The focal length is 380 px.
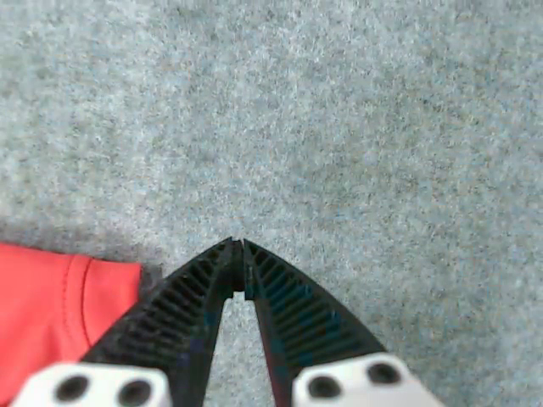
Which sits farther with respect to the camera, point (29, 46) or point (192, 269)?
point (29, 46)

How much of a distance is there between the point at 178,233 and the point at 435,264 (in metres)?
0.12

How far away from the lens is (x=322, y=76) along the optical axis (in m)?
0.16

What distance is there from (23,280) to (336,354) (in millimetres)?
133

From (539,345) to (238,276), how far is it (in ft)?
0.51

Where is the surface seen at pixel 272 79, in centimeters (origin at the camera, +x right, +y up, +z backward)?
(0.2, 4.9, -15.9)

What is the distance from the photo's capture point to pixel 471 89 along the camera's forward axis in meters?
0.17

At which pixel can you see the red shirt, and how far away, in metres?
(51, 305), 0.156 metres

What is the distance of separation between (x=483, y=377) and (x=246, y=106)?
0.17 meters

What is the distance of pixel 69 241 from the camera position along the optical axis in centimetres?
16.4

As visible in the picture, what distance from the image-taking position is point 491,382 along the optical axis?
0.18 meters

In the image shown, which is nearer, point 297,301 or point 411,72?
point 297,301

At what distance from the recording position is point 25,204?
0.529 ft

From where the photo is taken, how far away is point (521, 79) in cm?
16.6

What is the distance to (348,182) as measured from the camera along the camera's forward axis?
16.7 cm

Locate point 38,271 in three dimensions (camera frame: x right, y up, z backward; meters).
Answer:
(-0.092, -0.030, -0.155)

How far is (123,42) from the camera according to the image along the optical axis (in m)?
0.15

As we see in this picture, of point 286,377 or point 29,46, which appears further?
point 29,46
